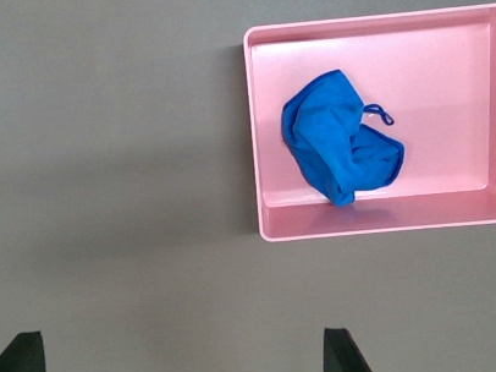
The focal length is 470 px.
> Distance and direction, both horizontal and vertical, from the gripper's aim to the cloth at (343, 157) (cm)? Digits only. Count right and down as positive.
[16.4, -2.4]
> Distance of the cloth at (343, 157) from the lens (cm)? Digits only.
55.2
